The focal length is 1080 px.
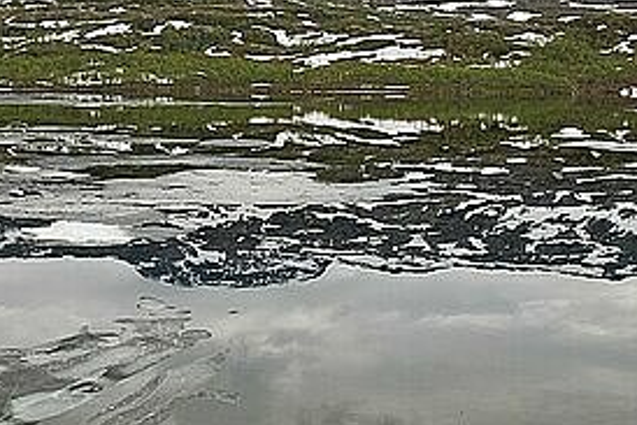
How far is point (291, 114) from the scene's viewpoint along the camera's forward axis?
68006 mm

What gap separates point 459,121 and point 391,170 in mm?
25340

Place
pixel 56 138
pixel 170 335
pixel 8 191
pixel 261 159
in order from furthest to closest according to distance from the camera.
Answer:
1. pixel 56 138
2. pixel 261 159
3. pixel 8 191
4. pixel 170 335

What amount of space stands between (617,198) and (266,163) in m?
13.4

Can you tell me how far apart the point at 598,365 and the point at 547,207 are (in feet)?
46.5

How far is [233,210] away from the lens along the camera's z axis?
28.6 metres

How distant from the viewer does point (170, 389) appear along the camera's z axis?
14347 millimetres

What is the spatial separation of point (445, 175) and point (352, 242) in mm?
12324

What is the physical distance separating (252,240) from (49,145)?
24.4m

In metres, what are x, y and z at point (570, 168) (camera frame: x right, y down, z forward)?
(8.80, -1.56, 38.63)

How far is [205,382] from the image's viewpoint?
14654 millimetres

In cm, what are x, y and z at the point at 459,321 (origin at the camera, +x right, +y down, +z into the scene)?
(232, 181, 1821)

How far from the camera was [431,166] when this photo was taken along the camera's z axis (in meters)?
39.3

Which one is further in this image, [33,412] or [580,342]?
[580,342]

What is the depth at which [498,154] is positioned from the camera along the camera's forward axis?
4337 centimetres

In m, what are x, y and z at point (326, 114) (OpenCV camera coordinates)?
(0.48, -6.14, 67.98)

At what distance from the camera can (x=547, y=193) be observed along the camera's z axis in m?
32.3

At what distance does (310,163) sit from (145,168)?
20.2 feet

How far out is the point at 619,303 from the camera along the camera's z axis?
19.9 meters

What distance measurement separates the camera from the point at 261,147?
46208 millimetres

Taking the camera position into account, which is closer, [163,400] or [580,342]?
[163,400]

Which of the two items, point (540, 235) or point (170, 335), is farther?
point (540, 235)

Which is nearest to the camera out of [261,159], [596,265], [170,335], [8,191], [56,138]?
[170,335]
